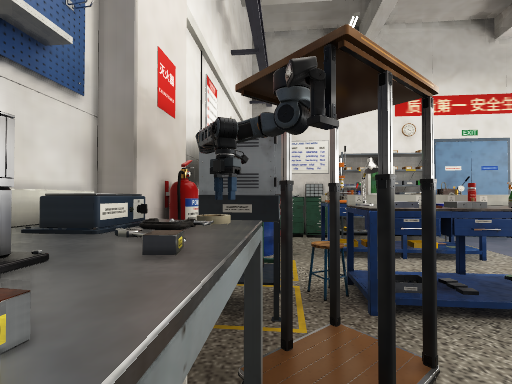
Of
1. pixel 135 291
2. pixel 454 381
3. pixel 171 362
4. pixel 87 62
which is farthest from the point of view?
pixel 454 381

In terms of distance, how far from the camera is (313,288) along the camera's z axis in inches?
107.45

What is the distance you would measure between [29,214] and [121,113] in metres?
0.541

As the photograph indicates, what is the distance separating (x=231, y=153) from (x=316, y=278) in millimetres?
2539

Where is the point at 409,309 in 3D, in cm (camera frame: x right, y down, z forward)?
(123.7, 94.7, 222.3)

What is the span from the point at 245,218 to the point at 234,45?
3.503 meters

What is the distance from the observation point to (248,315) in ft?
3.181

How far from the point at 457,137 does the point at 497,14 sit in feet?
9.212

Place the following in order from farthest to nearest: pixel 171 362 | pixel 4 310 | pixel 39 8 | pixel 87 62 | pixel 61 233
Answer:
pixel 87 62, pixel 39 8, pixel 61 233, pixel 171 362, pixel 4 310

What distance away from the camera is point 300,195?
6.622 meters

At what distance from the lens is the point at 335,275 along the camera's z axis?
1.633 metres

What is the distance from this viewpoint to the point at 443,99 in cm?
632.1

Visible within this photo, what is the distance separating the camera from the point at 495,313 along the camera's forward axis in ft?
7.049

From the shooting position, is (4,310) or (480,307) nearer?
(4,310)

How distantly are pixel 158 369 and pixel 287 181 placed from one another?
48.19 inches

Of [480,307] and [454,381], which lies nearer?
[454,381]

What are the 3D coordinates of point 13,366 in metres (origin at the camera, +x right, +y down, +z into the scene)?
(-0.126, 0.090, 0.143)

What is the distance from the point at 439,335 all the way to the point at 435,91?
1.550 metres

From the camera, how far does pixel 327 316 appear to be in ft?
6.863

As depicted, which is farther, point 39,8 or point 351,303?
point 351,303

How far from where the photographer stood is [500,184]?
6.130 metres

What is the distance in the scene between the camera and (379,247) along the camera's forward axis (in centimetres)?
100.6

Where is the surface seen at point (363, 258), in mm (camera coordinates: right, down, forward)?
(1580, 978, 4057)
